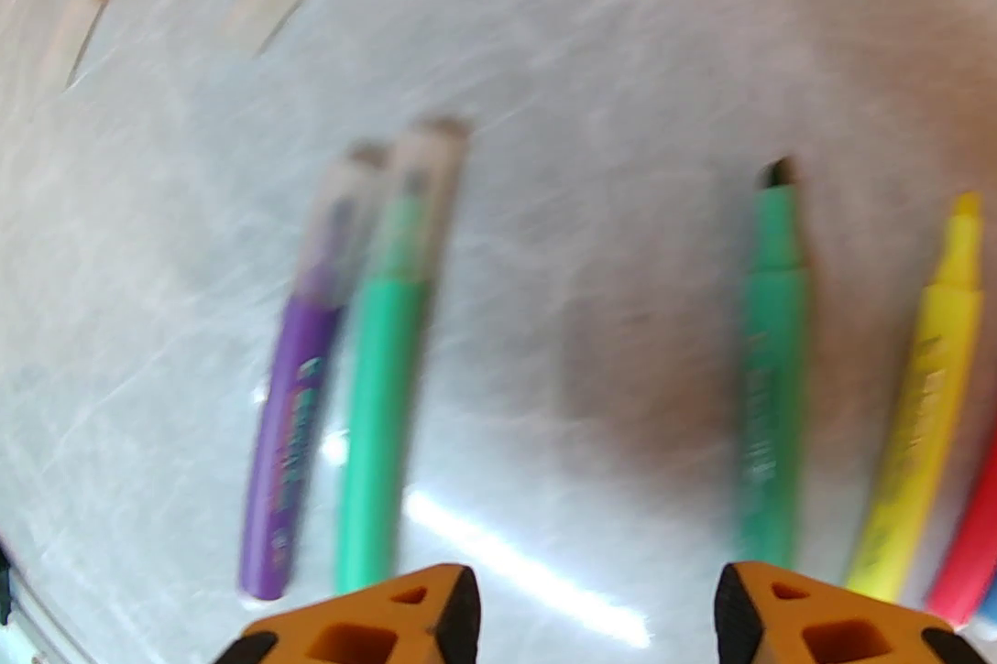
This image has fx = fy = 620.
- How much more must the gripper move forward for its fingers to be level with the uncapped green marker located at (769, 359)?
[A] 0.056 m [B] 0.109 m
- A
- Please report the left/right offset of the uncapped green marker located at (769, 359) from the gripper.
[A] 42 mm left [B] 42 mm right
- B
